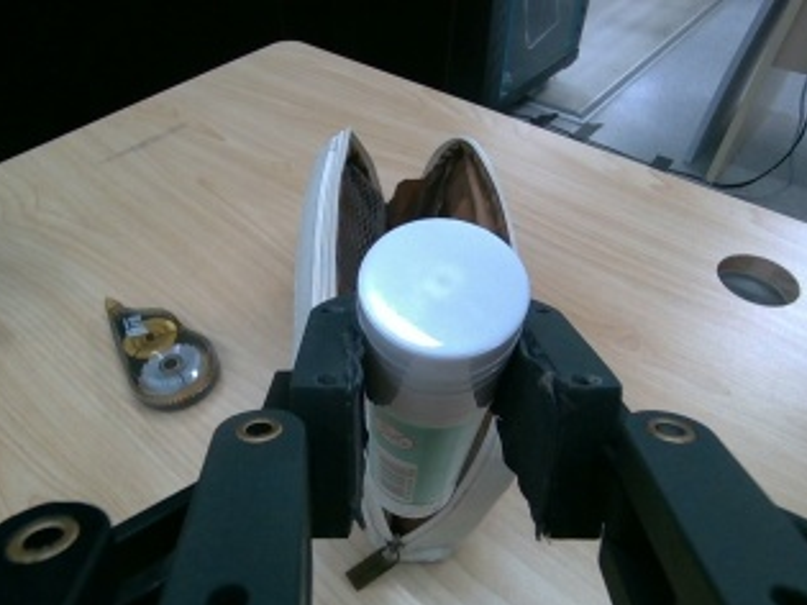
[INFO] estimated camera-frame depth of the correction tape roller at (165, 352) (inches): 12.5
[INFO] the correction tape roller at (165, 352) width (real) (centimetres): 4.2
